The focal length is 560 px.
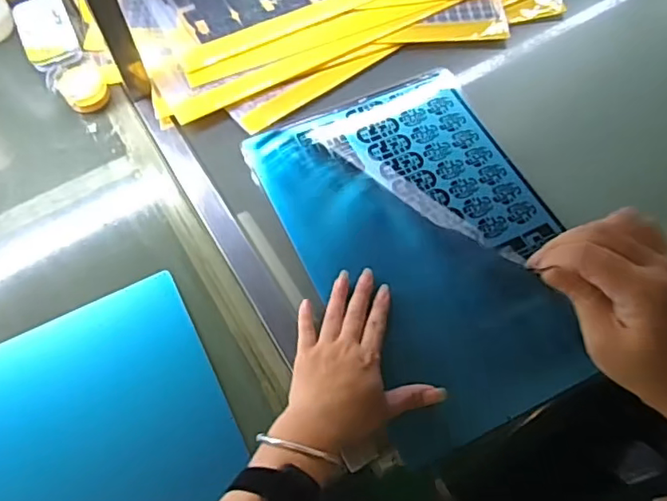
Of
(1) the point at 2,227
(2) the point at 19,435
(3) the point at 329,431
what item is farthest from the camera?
(1) the point at 2,227

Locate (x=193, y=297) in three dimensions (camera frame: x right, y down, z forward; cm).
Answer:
(-14.5, 4.9, 57.7)

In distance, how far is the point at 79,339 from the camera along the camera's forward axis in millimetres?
557

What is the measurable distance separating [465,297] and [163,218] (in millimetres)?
334

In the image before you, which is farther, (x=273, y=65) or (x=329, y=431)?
(x=273, y=65)

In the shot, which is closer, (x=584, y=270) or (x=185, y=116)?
(x=584, y=270)

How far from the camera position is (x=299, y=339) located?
0.54 meters

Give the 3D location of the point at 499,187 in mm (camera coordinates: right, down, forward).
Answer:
(188, -71, 636)

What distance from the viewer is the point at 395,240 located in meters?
0.59

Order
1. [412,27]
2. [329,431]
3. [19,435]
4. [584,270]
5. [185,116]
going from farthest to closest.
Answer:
[412,27] → [185,116] → [19,435] → [329,431] → [584,270]

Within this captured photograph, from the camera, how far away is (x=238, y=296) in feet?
1.87

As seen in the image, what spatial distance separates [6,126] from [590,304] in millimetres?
794

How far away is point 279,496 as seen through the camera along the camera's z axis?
15.05 inches

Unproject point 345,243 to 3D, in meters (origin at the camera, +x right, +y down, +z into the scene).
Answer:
(0.013, -0.007, 0.599)

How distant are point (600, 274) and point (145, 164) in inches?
19.93

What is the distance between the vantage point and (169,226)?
2.007ft

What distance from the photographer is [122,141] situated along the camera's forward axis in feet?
2.18

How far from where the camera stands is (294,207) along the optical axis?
2.061 feet

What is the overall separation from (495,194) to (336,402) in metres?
0.32

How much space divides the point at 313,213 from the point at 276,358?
0.17 metres

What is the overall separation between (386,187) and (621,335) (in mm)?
336

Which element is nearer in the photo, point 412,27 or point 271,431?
point 271,431

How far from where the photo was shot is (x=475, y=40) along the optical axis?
736 millimetres
